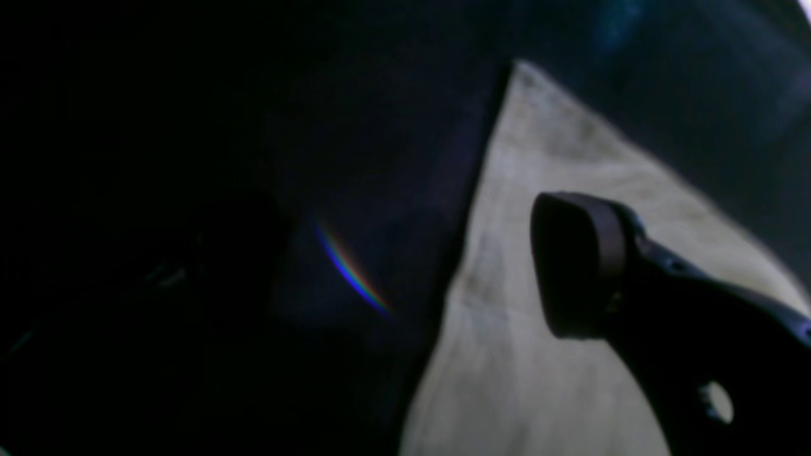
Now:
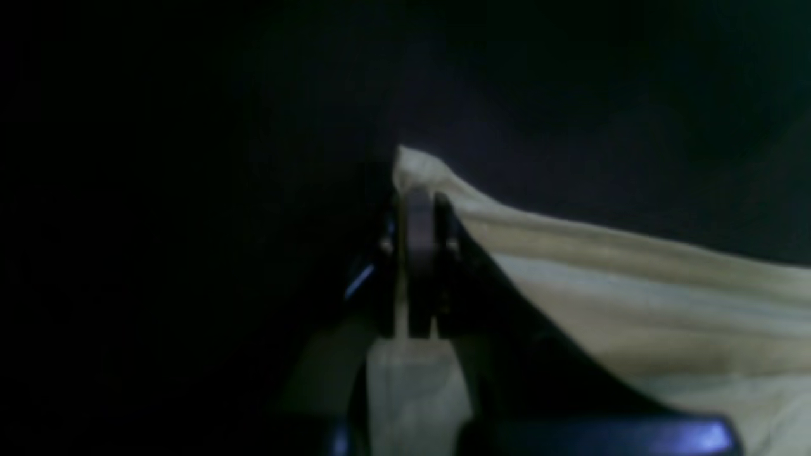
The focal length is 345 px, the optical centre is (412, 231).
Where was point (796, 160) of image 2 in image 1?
[730, 200]
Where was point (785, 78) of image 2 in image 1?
[723, 136]
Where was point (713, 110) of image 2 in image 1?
[680, 150]
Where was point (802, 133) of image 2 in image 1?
[734, 180]
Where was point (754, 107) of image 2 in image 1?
[704, 154]
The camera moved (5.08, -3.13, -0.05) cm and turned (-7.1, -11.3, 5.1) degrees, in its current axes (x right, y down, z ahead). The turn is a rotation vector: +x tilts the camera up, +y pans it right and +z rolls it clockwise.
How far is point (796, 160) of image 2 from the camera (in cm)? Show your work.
Match in image 1: (730, 200)
Lens distortion: too large to triangulate
Depth by eye: about 19.1 cm
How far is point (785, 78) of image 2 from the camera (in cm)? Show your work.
Match in image 1: (723, 136)
Lens distortion: too large to triangulate
Depth by eye: about 18.3 cm
